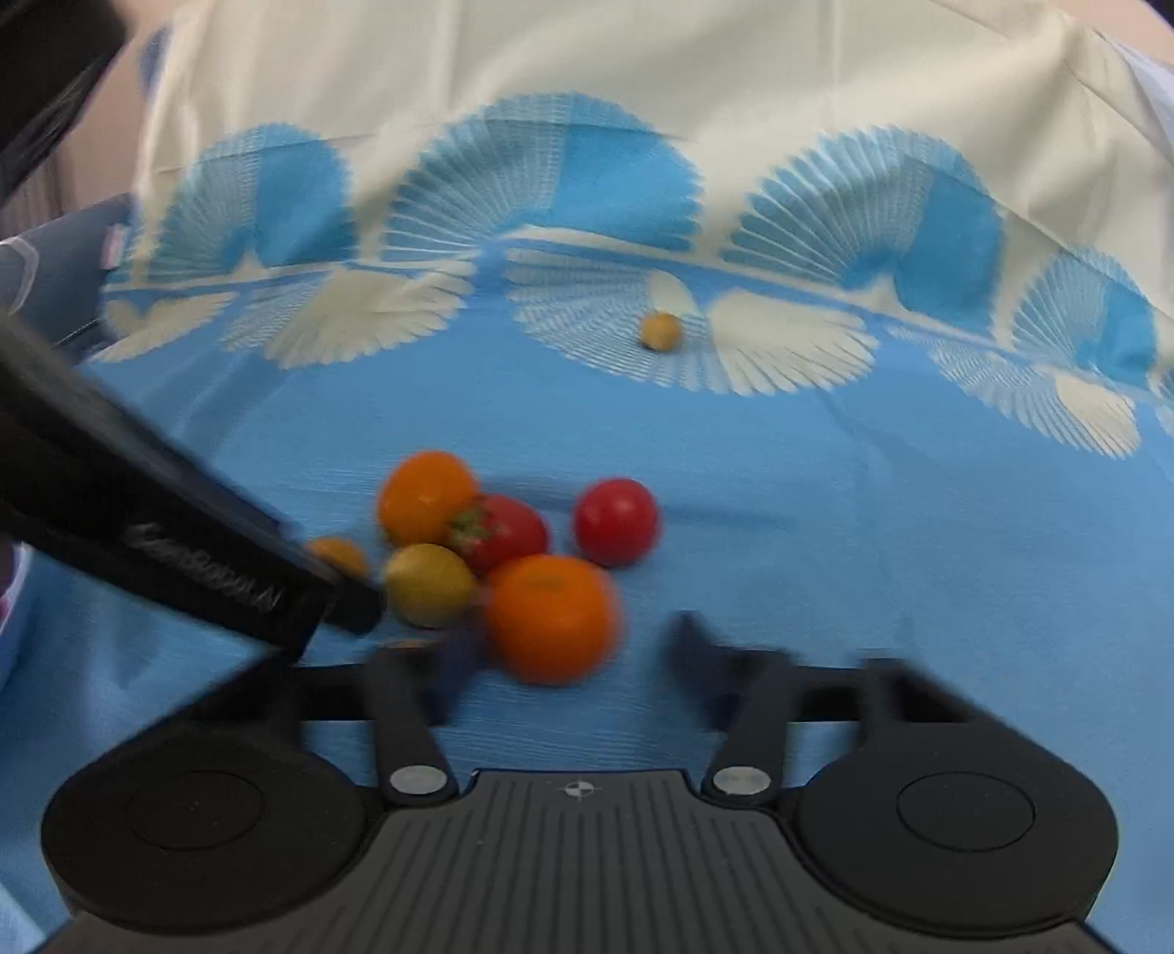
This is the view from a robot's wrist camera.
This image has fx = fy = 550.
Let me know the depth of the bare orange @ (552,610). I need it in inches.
It's 5.3 inches away.
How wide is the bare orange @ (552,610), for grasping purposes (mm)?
About 35 millimetres.
